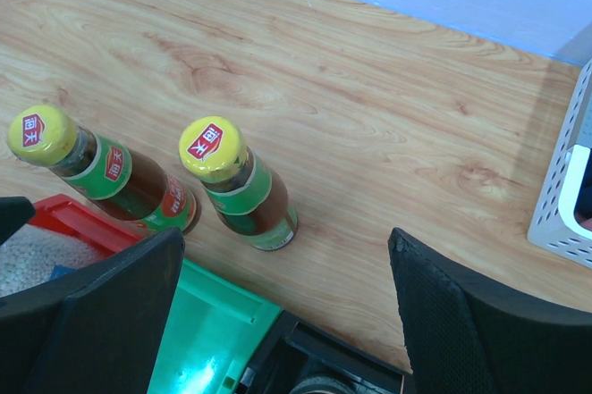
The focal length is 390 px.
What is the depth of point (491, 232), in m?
0.344
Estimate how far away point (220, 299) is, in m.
0.310
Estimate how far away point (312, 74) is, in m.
0.414
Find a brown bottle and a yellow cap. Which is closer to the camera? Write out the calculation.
Brown bottle: at (112, 174), depth ≈ 24.5 cm
Yellow cap: at (43, 129), depth ≈ 20.1 cm
Comparison: 20.1 < 24.5
Closer to the camera: yellow cap
